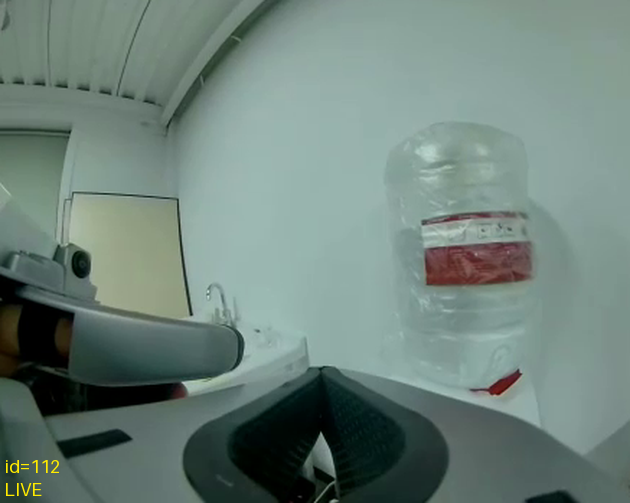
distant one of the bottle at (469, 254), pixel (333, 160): pixel (333, 160)
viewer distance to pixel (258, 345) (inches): 32.6
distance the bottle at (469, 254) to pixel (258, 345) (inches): 32.0
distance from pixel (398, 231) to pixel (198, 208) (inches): 57.0
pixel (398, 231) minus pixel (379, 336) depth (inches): -9.3
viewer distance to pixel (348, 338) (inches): 26.6
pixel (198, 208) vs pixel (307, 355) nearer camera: pixel (307, 355)
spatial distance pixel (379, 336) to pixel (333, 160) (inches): 22.7
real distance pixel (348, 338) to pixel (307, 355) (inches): 8.6
